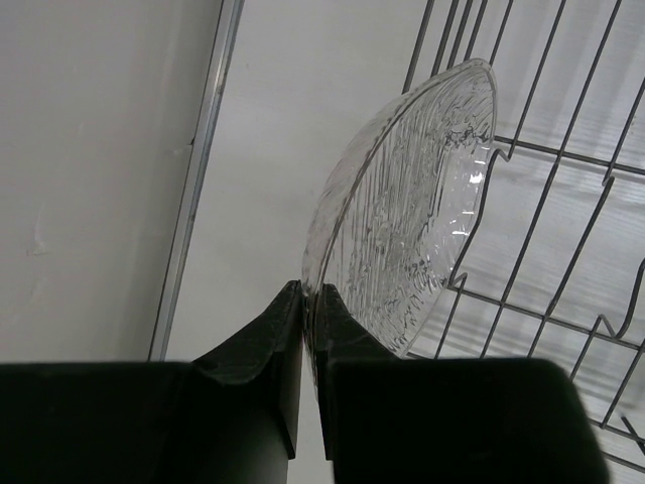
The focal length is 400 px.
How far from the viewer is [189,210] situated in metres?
0.370

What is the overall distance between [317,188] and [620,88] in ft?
0.722

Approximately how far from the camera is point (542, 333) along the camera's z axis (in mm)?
295

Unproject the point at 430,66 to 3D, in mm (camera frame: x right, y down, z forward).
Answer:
(78, -134, 288)

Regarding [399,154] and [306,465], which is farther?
[306,465]

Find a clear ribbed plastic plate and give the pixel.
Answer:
(413, 202)

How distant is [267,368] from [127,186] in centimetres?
32.5

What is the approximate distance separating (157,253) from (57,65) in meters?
0.190

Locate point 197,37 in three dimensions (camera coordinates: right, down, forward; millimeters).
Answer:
(-115, -188, 351)

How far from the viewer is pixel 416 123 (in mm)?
161

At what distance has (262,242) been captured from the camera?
350mm

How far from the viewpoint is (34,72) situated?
237 mm

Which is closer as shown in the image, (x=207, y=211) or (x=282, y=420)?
(x=282, y=420)

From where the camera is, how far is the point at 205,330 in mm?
381

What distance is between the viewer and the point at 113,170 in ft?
1.049

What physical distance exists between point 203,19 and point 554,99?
296mm

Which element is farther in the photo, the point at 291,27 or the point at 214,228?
the point at 214,228

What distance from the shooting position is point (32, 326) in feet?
0.975
